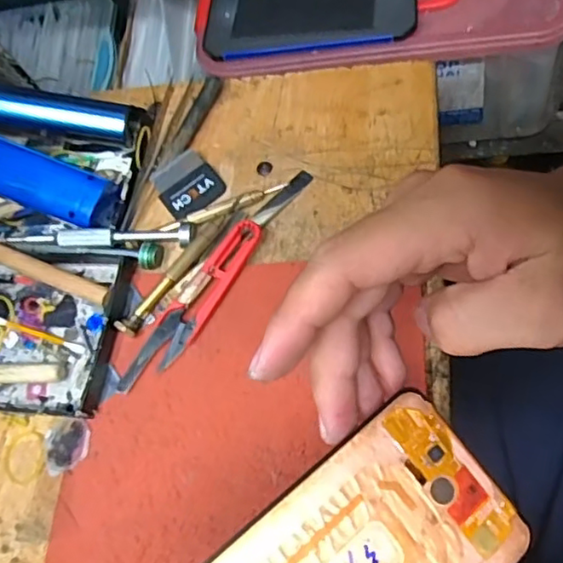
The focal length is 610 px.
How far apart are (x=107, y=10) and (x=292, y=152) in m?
0.372

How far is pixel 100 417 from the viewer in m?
0.363

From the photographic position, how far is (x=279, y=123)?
423 mm

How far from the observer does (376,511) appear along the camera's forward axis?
204 mm

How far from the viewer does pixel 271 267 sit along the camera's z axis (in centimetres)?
37.7

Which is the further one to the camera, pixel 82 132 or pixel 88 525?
pixel 82 132

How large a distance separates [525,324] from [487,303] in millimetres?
14

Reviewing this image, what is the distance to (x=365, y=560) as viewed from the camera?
19.8cm

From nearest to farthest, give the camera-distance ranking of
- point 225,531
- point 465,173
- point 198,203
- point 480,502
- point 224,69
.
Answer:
point 465,173 < point 480,502 < point 225,531 < point 198,203 < point 224,69

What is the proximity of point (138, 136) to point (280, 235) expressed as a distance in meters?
0.127

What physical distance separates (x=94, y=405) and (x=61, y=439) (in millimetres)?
25

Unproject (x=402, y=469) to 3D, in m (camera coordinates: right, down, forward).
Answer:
(0.043, 0.065, 0.210)

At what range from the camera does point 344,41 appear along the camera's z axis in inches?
18.30

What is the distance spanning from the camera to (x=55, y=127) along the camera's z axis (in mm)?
429

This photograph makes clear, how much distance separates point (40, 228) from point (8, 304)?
0.061m

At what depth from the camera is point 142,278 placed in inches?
15.56

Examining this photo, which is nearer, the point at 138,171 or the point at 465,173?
the point at 465,173

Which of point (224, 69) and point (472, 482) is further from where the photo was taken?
point (224, 69)

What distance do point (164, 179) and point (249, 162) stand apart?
2.26 inches

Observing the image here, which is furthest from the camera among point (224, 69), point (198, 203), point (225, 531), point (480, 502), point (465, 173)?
point (224, 69)

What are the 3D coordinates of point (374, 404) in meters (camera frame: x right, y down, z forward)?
(0.036, 0.046, 0.229)

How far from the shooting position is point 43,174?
1.300ft

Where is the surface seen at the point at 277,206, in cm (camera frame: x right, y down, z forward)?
(-0.1, -5.0, 39.7)
